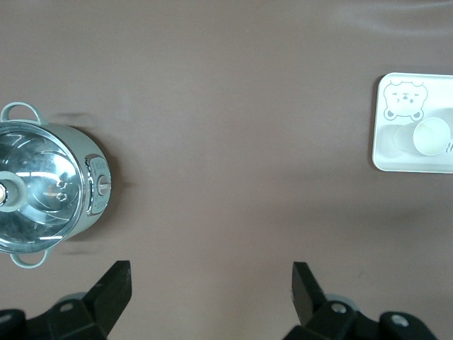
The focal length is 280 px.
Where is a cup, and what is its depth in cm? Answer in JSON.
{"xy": [425, 137], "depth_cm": 54.8}
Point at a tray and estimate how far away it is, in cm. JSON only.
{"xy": [411, 98], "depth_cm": 62.5}
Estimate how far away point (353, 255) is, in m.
0.658
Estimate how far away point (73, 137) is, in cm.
52.9
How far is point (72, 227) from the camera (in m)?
0.495
